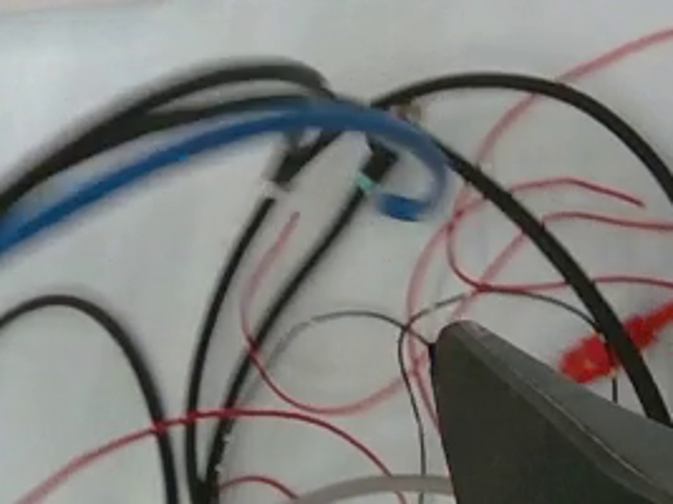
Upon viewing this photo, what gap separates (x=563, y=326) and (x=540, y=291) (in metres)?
0.016

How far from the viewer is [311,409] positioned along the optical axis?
0.415 m

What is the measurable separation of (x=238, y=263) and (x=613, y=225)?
0.164m

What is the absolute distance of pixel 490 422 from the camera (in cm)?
12.6

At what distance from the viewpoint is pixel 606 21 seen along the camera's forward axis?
400mm

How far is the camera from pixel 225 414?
17.02 inches

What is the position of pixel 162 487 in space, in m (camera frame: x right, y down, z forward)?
(-0.079, 0.106, 0.442)

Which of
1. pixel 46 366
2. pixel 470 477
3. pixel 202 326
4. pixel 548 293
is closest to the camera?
pixel 470 477

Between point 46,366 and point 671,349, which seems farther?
point 46,366

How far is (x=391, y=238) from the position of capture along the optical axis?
0.420 meters

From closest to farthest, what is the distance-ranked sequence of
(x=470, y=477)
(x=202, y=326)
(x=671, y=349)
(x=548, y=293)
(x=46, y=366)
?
1. (x=470, y=477)
2. (x=671, y=349)
3. (x=548, y=293)
4. (x=202, y=326)
5. (x=46, y=366)

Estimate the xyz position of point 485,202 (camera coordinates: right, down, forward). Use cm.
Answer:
(5.8, -2.0, 40.3)

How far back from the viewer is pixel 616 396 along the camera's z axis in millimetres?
357

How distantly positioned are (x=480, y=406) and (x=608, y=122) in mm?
271

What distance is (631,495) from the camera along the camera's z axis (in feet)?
0.284

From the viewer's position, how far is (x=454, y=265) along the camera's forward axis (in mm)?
402

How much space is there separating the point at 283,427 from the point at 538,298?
119mm

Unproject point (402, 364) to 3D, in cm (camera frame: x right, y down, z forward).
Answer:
(2.5, 4.5, 40.2)

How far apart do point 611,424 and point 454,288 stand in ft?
0.972

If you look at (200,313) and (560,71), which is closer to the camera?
(560,71)

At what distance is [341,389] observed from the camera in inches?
16.24

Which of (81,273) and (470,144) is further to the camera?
(81,273)

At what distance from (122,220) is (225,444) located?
0.450 feet
